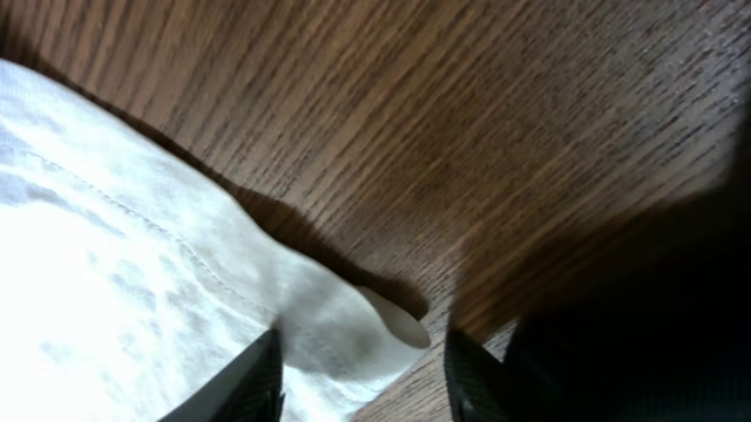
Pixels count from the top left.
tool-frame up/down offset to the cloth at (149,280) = 0.4 inches up
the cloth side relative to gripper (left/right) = Left
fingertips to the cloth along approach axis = 0.5 inches
